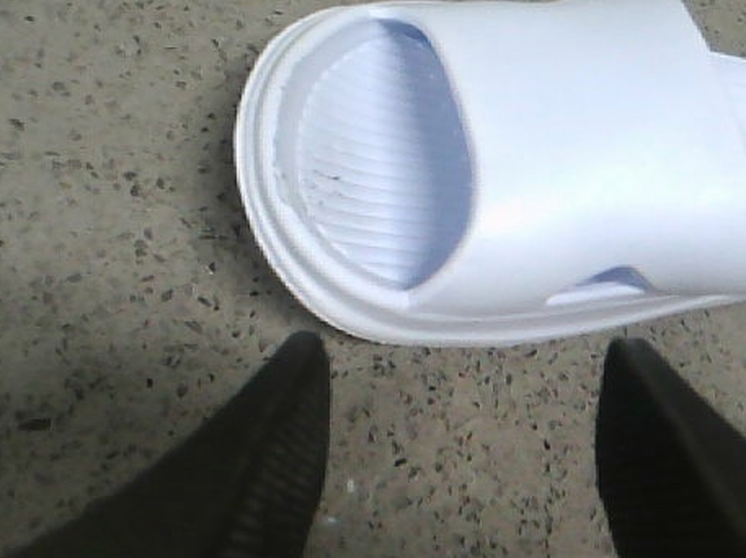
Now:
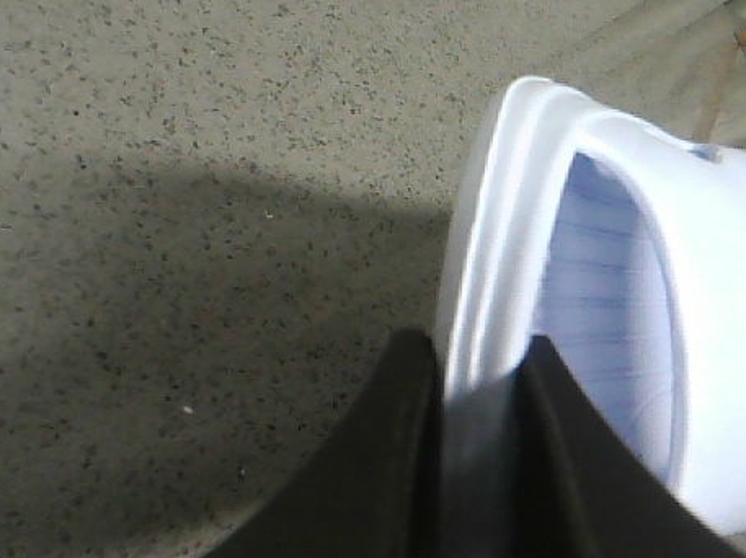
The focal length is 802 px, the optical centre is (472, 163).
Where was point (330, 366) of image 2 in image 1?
hidden
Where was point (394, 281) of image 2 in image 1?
hidden
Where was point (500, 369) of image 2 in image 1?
moved
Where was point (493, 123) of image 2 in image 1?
moved
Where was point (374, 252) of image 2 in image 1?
hidden
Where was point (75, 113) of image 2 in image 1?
out of view
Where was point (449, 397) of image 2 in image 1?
moved
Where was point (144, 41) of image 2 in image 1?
out of view
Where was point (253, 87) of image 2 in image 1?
out of view
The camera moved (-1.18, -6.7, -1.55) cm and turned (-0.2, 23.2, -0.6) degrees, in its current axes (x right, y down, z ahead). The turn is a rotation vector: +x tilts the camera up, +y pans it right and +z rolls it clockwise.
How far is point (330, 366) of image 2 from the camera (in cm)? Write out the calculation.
Match in image 1: hidden, so can't triangulate
Estimated depth: about 27.9 cm
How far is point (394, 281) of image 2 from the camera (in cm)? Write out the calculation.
Match in image 1: hidden, so can't triangulate
Estimated depth: about 32.3 cm
